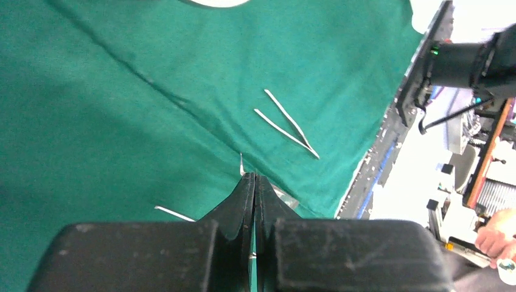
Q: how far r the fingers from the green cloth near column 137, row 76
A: 3.1in.
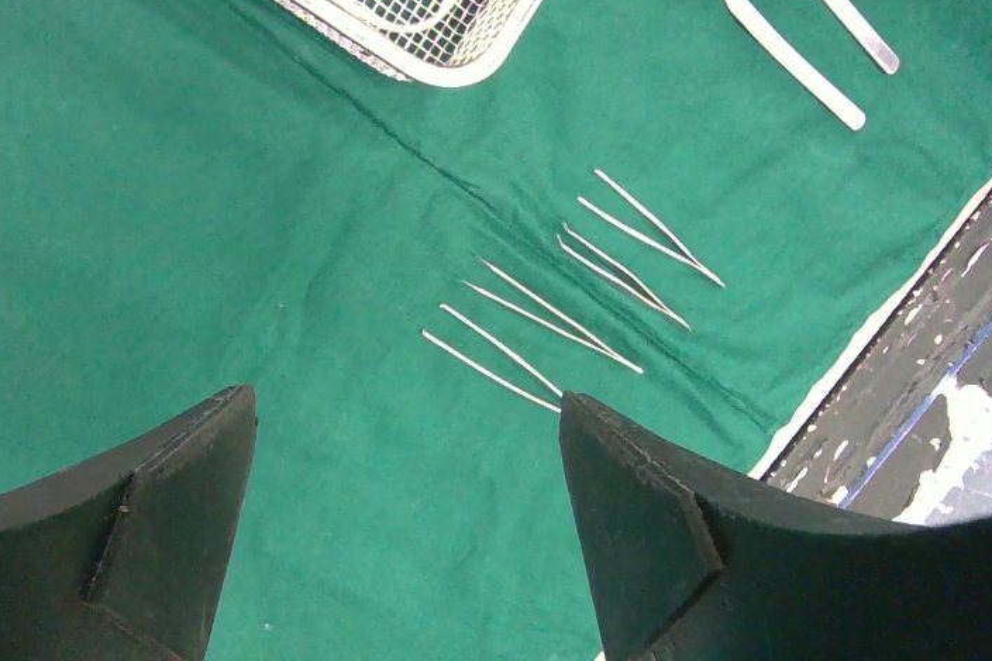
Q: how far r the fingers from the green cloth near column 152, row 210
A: 7.1in.
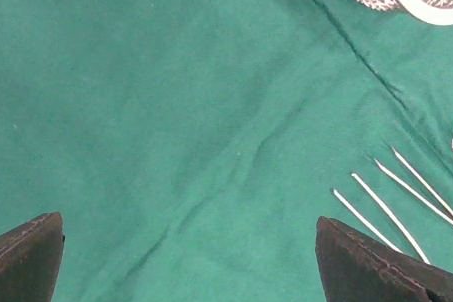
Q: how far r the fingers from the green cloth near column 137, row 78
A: 5.4in.
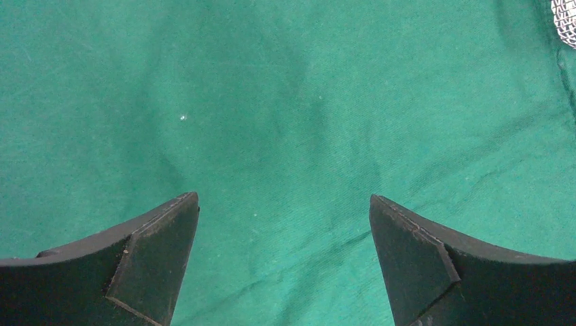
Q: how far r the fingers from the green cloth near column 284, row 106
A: 4.0in.
